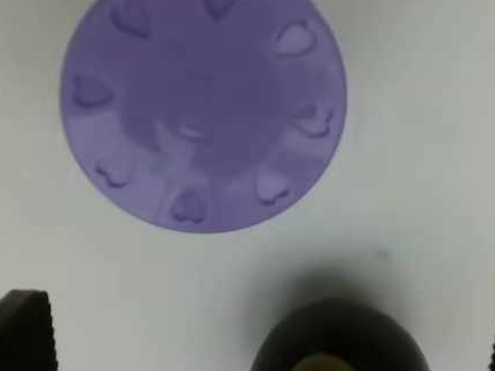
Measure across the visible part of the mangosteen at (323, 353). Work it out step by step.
Physical size ≈ 5.3 cm
Opposite edges: (258, 353), (422, 353)
Size in the image = 422 − 258 = 164 px
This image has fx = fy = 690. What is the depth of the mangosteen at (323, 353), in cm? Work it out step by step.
Depth = focal length × physical size ÷ size in the image = 690 × 5.3 ÷ 164 = 22.3 cm
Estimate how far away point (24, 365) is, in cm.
10.7
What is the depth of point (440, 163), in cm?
23.7
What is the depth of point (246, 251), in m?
0.25
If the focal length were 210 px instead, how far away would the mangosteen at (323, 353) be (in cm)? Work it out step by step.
Depth = focal length × physical size ÷ size in the image = 210 × 5.3 ÷ 164 = 6.8 cm
